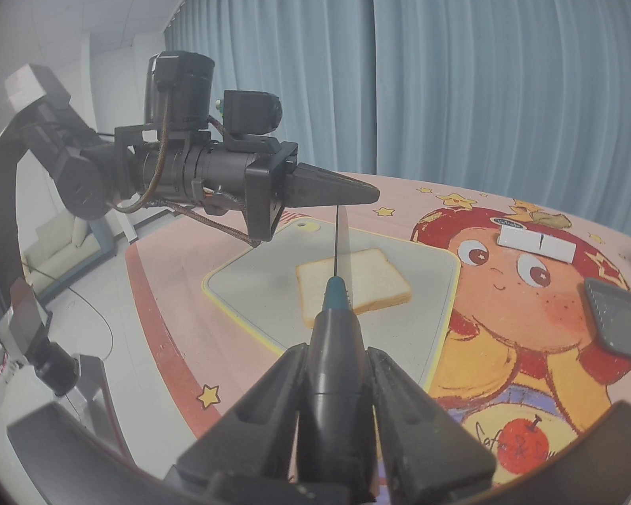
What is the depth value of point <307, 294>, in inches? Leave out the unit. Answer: 7.5
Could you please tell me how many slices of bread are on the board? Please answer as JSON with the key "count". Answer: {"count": 1}
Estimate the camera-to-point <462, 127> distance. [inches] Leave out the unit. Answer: 26.0
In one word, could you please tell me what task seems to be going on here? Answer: Cutting
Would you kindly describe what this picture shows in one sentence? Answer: A robot gripper holds a knife with a teal part on its handle over a slice of bread on a pale board, with another robot arm nearby, on a table covered with a colourful cartoon print.
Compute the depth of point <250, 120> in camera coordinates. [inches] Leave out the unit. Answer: 4.9
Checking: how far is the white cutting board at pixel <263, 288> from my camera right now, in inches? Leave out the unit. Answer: 8.6
